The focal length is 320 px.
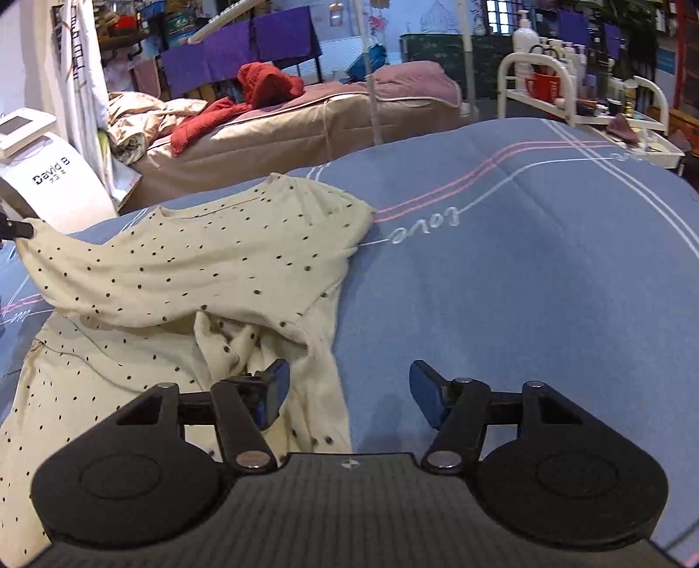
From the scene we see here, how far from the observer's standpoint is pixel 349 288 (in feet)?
0.79

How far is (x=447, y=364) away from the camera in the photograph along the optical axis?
178 mm

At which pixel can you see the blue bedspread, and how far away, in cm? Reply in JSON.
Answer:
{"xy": [524, 284], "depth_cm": 18.8}

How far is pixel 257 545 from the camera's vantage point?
1.40 inches

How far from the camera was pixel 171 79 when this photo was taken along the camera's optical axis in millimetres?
1551

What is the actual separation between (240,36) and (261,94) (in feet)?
3.25

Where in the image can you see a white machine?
(53, 175)

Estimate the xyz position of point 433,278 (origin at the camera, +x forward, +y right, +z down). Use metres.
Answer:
(0.229, 0.061, -0.007)

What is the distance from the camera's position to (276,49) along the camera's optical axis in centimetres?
150.7

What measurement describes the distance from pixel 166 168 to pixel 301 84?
64.4 centimetres

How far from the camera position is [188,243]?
0.34 metres

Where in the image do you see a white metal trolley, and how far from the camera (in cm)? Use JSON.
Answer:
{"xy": [569, 93], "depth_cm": 51.1}

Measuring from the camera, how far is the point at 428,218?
28.1 centimetres

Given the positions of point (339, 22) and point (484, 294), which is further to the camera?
point (339, 22)

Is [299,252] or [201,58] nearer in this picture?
[299,252]

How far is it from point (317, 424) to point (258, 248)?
191mm

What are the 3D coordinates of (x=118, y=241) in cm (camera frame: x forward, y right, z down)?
(38.3, -33.1, -6.8)

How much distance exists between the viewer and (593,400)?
0.381 ft

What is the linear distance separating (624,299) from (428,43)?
11.035 feet

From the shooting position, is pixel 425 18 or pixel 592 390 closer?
pixel 592 390
